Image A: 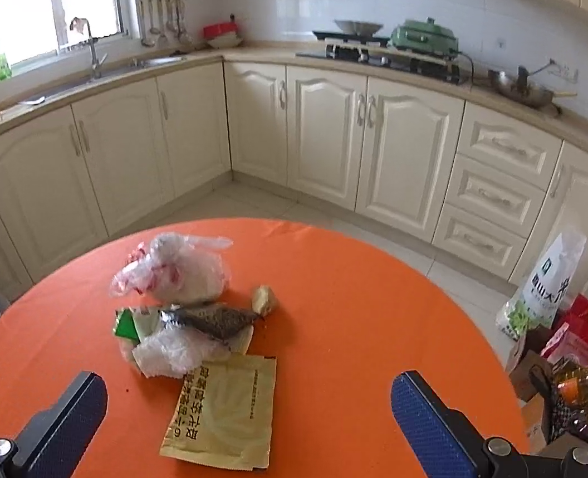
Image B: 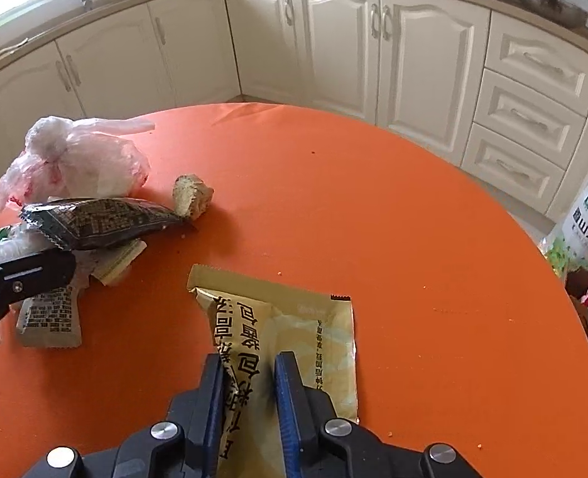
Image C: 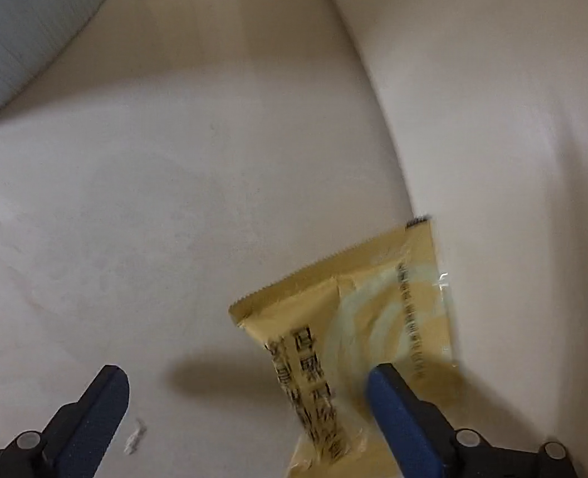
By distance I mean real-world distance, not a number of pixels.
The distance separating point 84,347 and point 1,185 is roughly 3 inches.
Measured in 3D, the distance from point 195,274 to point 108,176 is 2 inches.
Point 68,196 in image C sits 5 inches from the camera.
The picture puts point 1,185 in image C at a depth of 4 inches.
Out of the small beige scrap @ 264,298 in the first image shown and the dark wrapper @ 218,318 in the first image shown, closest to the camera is the dark wrapper.
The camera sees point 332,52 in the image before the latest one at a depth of 52 inches.
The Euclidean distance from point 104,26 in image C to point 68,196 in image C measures 3 inches.
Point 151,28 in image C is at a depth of 5 inches.
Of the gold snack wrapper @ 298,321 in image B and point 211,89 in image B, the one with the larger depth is point 211,89 in image B.
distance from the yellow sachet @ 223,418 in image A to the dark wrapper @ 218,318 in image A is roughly 3 inches
